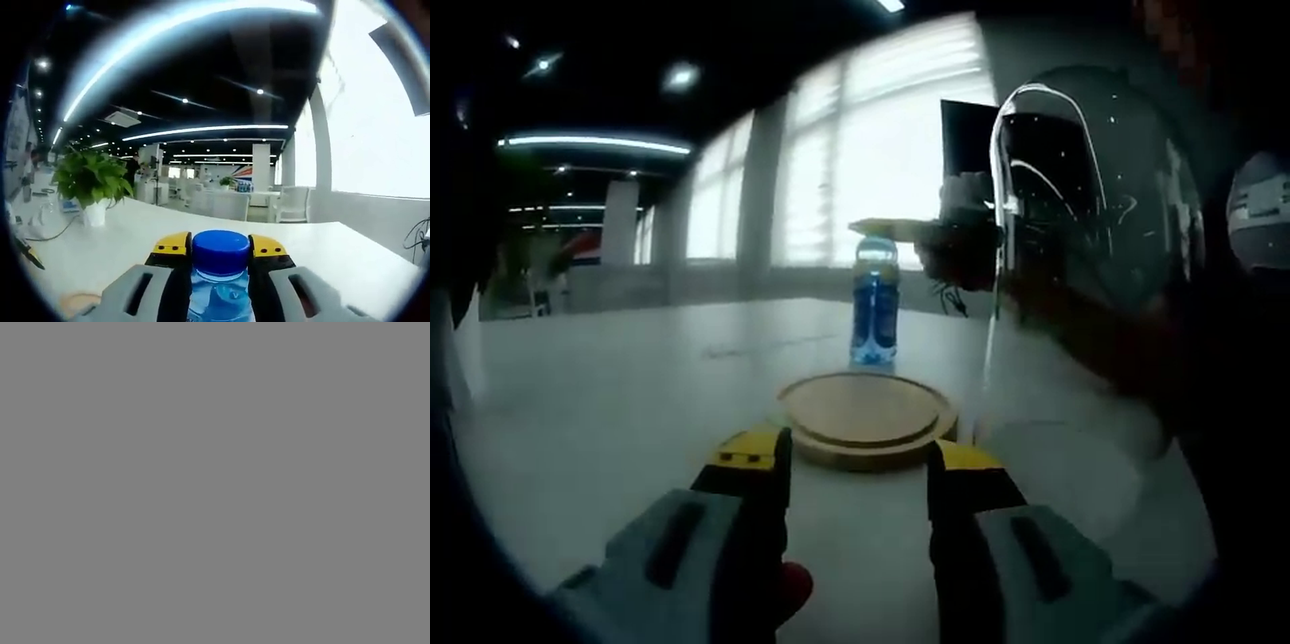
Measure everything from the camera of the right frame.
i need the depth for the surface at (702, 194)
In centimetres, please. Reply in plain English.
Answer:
From where the picture was taken, the surface at (702, 194) is about 331.9 centimetres away.
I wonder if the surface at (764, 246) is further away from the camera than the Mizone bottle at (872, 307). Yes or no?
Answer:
yes
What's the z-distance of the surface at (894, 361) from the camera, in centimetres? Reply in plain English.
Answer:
Looking through the camera, the surface at (894, 361) is about 43.8 centimetres away.
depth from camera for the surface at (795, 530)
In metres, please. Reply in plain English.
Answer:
The depth of the surface at (795, 530) is 0.116 metres.
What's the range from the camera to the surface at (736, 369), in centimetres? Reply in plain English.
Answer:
From where the picture was taken, the surface at (736, 369) is about 35.6 centimetres away.
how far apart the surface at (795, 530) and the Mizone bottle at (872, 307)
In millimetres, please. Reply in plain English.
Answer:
Measured point to point, the surface at (795, 530) and the Mizone bottle at (872, 307) are 315 millimetres apart.
